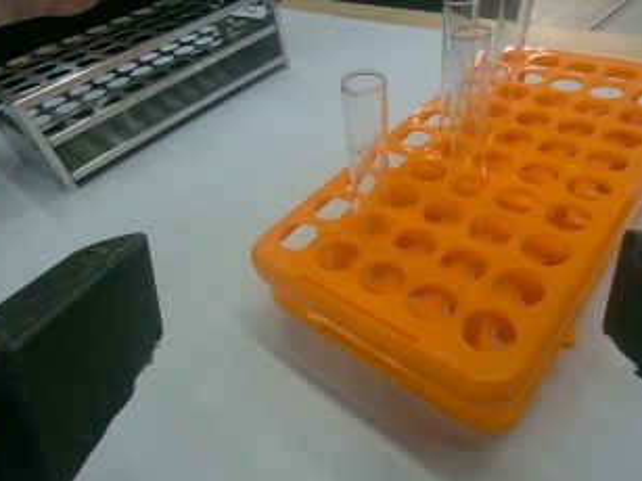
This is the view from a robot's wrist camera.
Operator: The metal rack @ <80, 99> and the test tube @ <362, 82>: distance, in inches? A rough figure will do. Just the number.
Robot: 11
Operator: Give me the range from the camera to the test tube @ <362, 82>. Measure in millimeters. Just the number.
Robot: 151
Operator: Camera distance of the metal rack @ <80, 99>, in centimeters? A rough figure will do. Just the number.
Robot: 34
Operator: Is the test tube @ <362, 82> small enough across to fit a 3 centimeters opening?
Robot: Yes
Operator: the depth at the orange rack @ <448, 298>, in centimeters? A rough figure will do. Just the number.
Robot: 17
